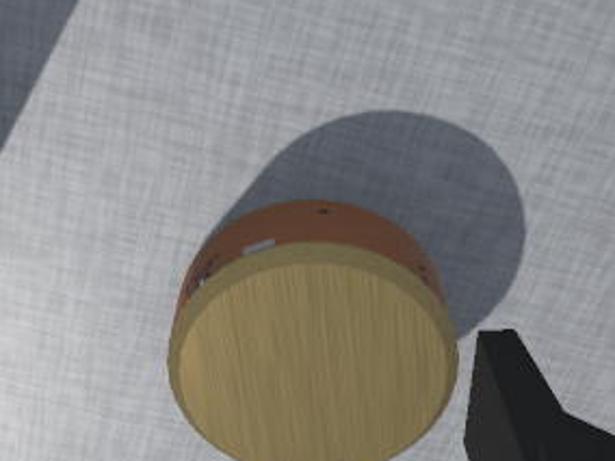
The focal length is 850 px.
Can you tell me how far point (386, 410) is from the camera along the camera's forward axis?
0.25m

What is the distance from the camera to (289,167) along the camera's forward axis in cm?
25.0

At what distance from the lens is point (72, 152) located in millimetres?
246

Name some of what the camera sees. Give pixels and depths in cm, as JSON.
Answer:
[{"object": "can", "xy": [312, 340], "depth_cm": 23.7}]

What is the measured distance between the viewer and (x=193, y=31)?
230 mm

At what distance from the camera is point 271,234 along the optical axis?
233 mm

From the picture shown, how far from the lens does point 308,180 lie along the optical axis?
9.92 inches
